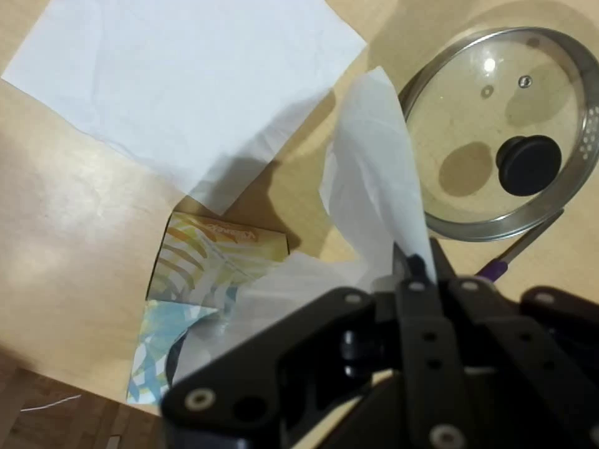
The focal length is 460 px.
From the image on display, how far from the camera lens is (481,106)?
0.418 meters

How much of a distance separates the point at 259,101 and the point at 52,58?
15.9 centimetres

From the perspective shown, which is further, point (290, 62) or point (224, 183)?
point (224, 183)

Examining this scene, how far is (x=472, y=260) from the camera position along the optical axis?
0.511 m

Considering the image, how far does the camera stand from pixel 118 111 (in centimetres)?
39.3

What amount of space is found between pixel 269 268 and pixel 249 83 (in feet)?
0.522

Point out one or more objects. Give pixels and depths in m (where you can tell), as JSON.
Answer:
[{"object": "tissue", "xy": [372, 162]}, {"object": "lid", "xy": [510, 118], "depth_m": 0.427}]

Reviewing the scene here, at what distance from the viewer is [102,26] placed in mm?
360

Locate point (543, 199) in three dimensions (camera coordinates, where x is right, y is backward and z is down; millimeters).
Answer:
(259, -467, -26)

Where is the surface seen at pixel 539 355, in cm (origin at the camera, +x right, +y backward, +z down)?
(4.8, -8.9, 2.6)

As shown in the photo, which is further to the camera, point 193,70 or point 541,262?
point 541,262

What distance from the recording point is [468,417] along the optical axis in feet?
0.233

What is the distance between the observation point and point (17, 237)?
1.457 ft

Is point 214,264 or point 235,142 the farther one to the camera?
point 235,142

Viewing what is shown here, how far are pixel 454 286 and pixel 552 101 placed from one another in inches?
15.01

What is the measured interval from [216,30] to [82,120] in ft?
0.441

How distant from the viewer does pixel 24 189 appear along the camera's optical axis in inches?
16.59

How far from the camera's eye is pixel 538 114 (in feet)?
1.401
